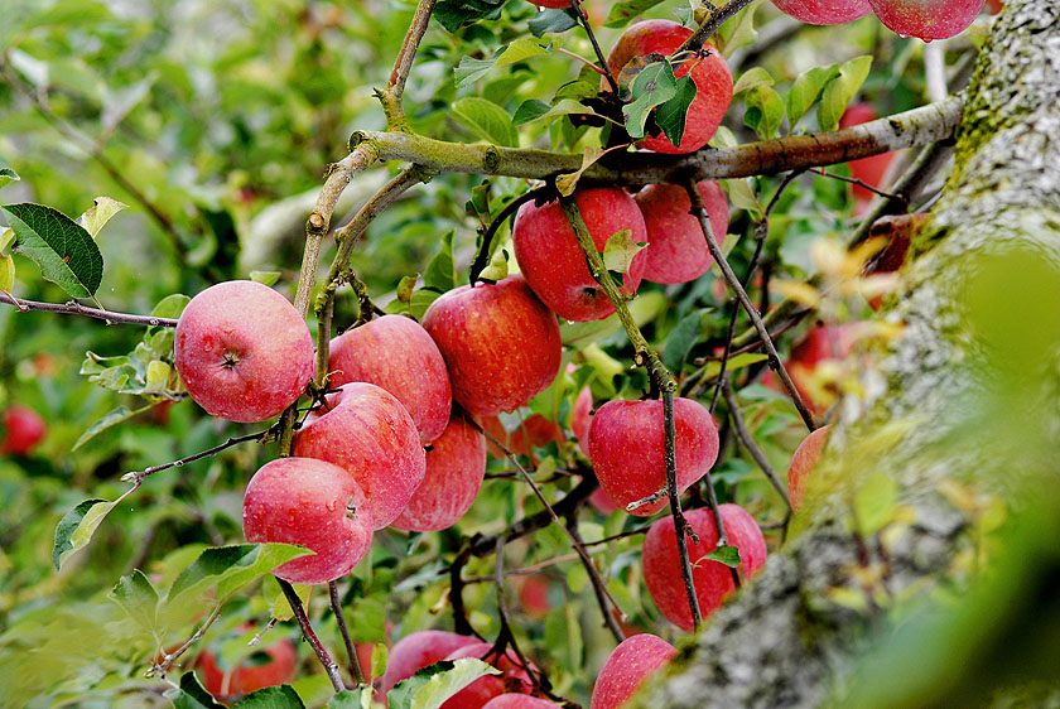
- the green leaf located at x=80, y=527 / the small green leaf located at x=842, y=91 distance: 0.58 m
- measured distance the apple with stem located at x=367, y=447 to the ripe apple located at x=242, y=351: 0.09 m
- the green leaf located at x=80, y=527 distance from viewpoint: 0.77 m
- camera depth of the ripe apple located at x=242, y=351: 0.74 m
- distant one of the small green leaf located at x=842, y=91, the apple with stem located at x=367, y=447: the small green leaf
